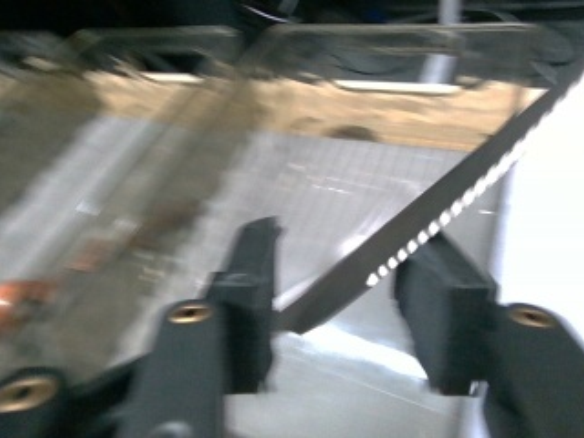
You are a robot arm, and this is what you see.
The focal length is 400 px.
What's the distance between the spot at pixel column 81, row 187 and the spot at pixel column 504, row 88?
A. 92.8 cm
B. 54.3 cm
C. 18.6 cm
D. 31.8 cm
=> D
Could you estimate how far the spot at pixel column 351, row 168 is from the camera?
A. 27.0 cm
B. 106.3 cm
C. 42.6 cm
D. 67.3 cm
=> A
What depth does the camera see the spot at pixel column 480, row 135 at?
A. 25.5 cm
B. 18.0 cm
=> A
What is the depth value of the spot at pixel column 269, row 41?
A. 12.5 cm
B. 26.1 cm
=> B
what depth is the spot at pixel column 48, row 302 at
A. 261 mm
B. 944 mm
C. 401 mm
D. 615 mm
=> A
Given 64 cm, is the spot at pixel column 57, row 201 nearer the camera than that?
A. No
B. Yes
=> B
